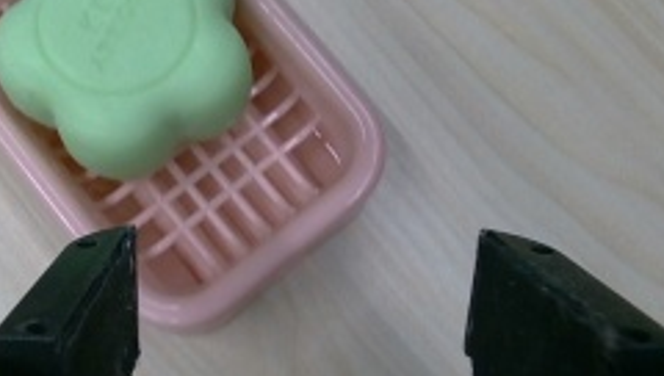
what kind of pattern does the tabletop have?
It has a pale wood-grain pattern with faint streaks.
What is the distance between the camera and the pink dish at pixel [311, 217] in millimeters? Digits only.
161
Which of the point at [424, 316] and the green soap at pixel [120, 45] is at the front, depth-wise?
green soap at pixel [120, 45]
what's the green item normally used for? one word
washing
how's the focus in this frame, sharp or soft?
a bit soft and blurry
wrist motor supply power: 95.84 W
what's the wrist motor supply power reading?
95.84 W
What's the camera's distance to the point at [579, 123] in millimeters? Digits only.
211
Estimate the camera's range to the point at [239, 194]. (in millimeters) Digits only.
174
